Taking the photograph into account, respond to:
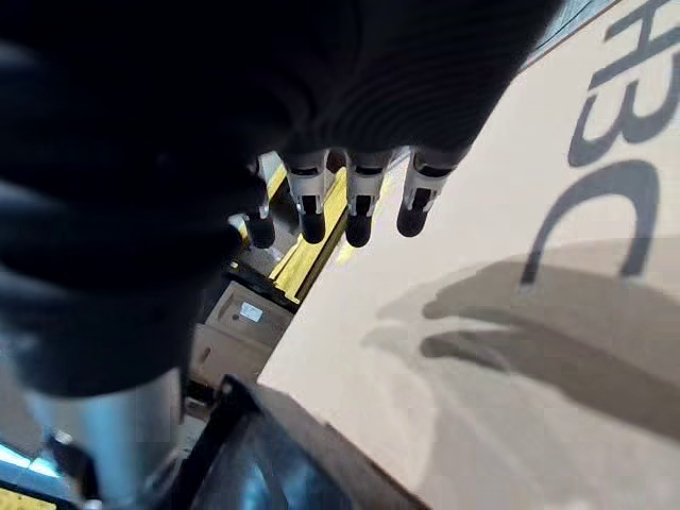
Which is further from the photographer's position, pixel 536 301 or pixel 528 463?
pixel 536 301

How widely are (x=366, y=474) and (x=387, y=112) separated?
0.13 m

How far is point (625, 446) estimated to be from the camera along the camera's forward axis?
0.08 metres

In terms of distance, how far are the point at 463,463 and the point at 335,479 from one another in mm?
47

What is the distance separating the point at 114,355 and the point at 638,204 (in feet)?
0.56

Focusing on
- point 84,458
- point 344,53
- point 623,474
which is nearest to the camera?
point 344,53

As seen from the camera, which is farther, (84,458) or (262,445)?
(262,445)

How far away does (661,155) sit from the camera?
0.382 ft

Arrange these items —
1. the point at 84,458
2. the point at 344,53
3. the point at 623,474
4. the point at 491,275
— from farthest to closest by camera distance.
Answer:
the point at 491,275
the point at 84,458
the point at 623,474
the point at 344,53

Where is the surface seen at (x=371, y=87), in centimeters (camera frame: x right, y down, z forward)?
(1.0, -3.9, 7.1)

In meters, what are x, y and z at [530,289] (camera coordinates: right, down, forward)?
(0.082, 0.007, 0.133)

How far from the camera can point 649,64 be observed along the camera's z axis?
144 millimetres

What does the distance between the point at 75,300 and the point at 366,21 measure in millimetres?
75

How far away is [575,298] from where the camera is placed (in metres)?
0.12

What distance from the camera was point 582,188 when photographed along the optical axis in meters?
0.14

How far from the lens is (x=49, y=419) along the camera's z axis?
0.10 meters

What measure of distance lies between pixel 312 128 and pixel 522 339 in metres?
0.10

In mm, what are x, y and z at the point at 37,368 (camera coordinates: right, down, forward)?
(-68, 22, 79)

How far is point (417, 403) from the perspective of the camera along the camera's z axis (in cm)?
14.9

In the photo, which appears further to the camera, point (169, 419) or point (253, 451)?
point (253, 451)

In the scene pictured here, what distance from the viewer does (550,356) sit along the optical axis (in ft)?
0.37

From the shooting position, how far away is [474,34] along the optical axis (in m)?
0.06

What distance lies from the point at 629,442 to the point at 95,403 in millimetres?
141
